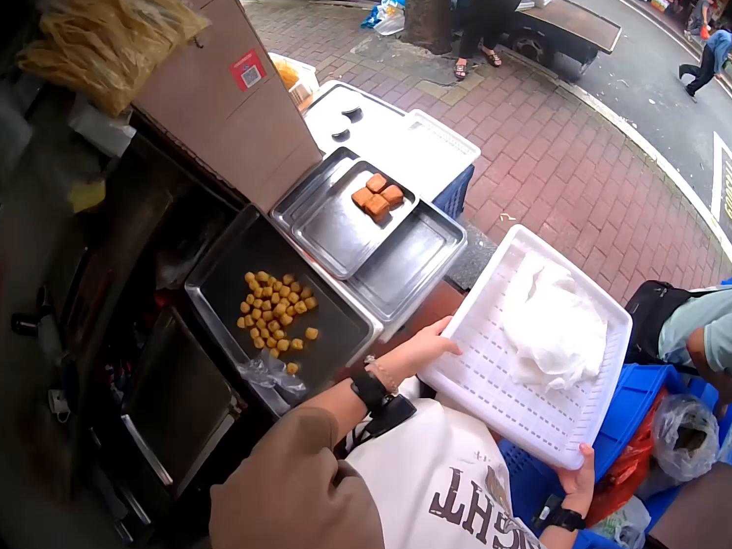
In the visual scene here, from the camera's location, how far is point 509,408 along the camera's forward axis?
0.440m

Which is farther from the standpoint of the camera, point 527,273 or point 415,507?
point 527,273

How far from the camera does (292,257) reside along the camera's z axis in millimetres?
943

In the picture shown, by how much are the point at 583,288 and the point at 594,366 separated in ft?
0.546

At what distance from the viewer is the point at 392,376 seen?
38.9cm

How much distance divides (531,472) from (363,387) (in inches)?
33.12

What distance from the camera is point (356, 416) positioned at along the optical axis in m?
0.373

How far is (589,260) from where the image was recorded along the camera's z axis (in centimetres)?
143.3

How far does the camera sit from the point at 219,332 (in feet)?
3.016

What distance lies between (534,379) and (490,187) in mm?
1421

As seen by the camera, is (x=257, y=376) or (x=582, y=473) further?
(x=257, y=376)

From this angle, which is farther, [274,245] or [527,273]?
[274,245]

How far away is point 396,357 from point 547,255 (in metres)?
0.382

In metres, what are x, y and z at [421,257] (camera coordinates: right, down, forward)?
(0.181, -0.055, 0.976)

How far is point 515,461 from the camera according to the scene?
888 millimetres

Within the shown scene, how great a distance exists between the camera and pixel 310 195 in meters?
1.095

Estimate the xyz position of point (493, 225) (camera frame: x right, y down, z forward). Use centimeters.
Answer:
(71.4, -28.4, 158.1)

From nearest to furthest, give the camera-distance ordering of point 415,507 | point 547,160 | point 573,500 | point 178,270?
point 415,507 → point 573,500 → point 178,270 → point 547,160

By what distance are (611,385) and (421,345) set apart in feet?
1.320

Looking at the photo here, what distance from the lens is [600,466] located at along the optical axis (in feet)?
1.553

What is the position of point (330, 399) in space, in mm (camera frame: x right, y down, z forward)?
(-48, 163, 372)

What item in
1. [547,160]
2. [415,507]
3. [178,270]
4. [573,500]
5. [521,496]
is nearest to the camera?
[415,507]

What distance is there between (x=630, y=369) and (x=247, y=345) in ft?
4.058
